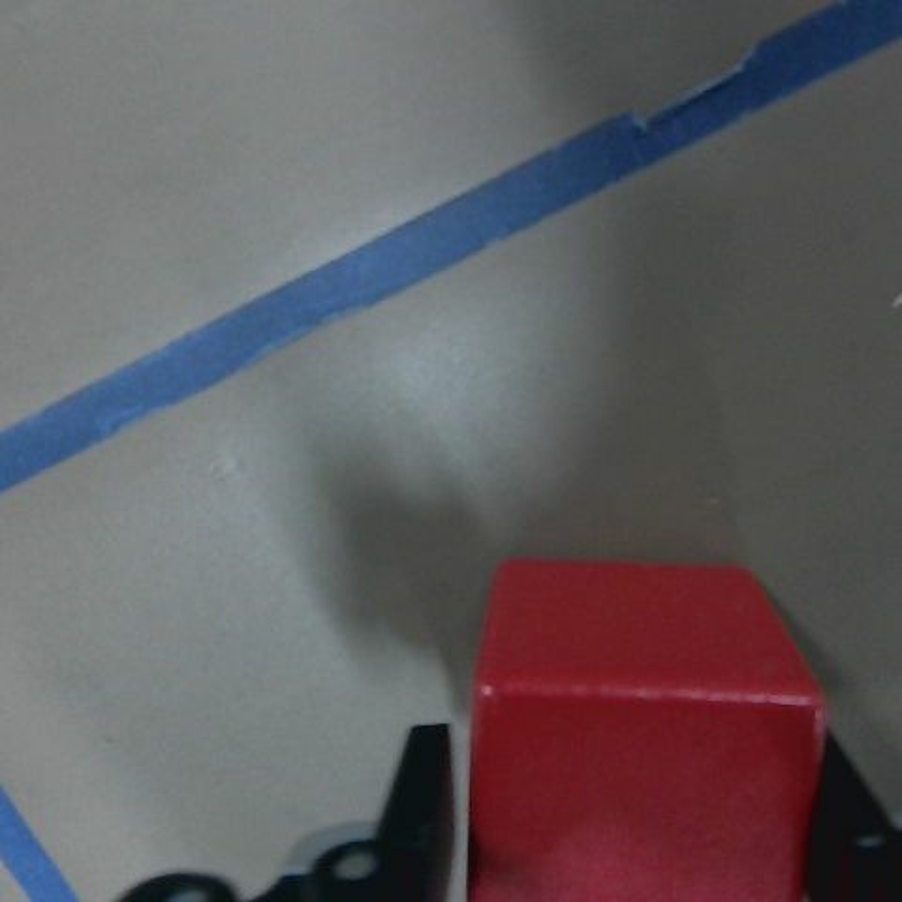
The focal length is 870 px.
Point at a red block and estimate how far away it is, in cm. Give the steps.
Pixel: (651, 709)
Edge pixels: (474, 730), (824, 735)
Span in pixels = √((824 - 474)² + (735 - 730)²) = 350 px
Real span ≈ 5.0 cm
Distance = focal length × real span / span in pixels = 870 × 5.0 / 350 = 12.4 cm
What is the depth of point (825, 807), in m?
0.124
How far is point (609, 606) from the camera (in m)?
0.148
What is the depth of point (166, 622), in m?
0.170
